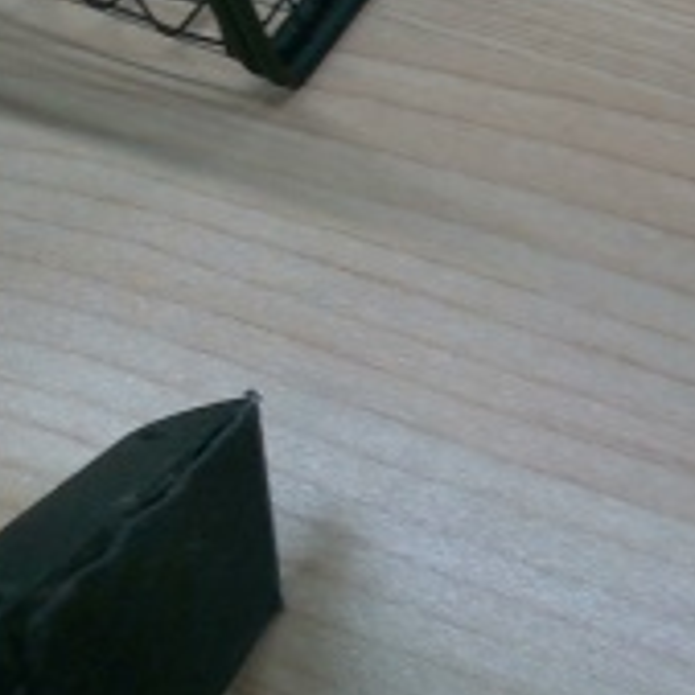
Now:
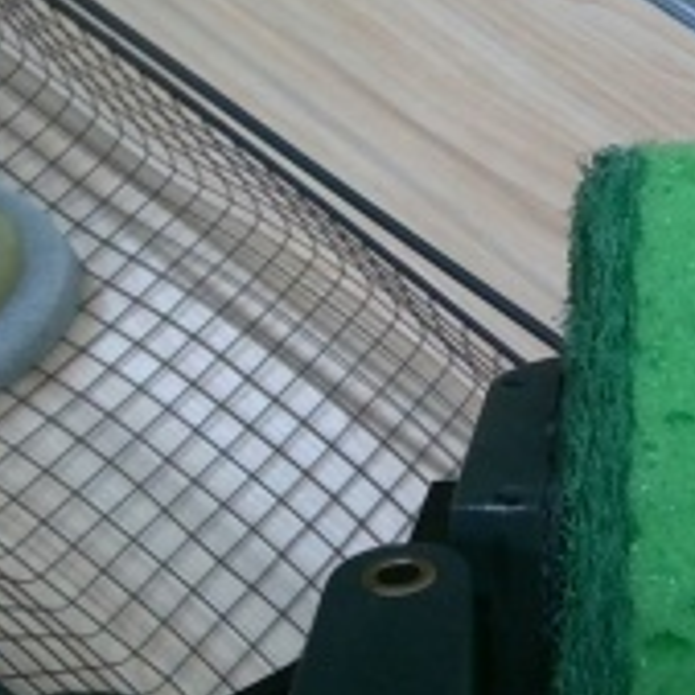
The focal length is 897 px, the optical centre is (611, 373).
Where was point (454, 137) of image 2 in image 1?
out of view
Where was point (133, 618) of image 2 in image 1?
out of view
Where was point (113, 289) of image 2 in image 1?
out of view
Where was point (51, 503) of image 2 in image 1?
out of view
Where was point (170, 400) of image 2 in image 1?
out of view
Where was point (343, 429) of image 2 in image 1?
out of view
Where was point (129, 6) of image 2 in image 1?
out of view
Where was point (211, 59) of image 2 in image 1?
out of view
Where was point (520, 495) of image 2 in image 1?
on the gripper
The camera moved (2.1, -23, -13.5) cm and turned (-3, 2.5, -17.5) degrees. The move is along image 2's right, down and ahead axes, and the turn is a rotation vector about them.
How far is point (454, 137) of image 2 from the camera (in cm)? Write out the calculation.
Match in image 1: out of view, so can't triangulate
Depth by eye: about 37.0 cm
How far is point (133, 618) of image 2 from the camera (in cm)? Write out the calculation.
Match in image 1: out of view, so can't triangulate
Depth by eye: about 28.1 cm
